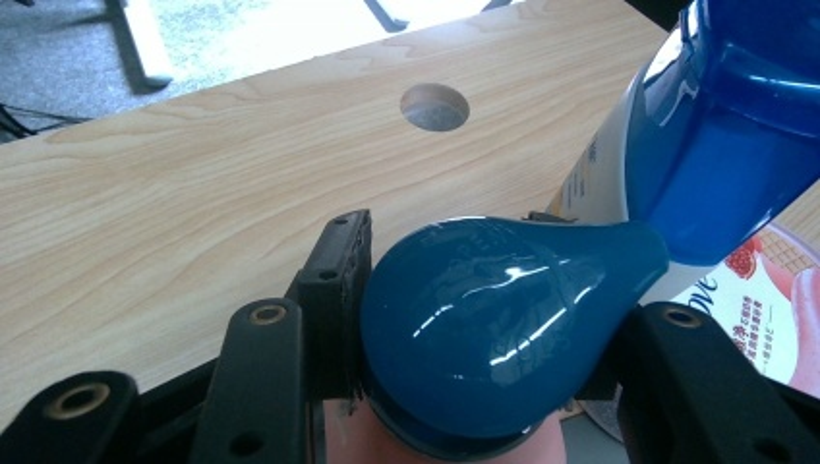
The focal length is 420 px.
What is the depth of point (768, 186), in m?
0.08
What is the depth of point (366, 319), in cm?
7.7
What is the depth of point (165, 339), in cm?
19.9
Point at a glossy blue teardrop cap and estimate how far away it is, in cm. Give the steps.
Location: (501, 296)
Endpoints: (360, 324), (613, 332)
Apparent size = √((613 − 360)² + (332 − 324)²) = 253 px
Actual size ≈ 4.6 cm
Depth = focal length × actual size ÷ apparent size = 420 × 4.6 ÷ 253 = 7.6 cm
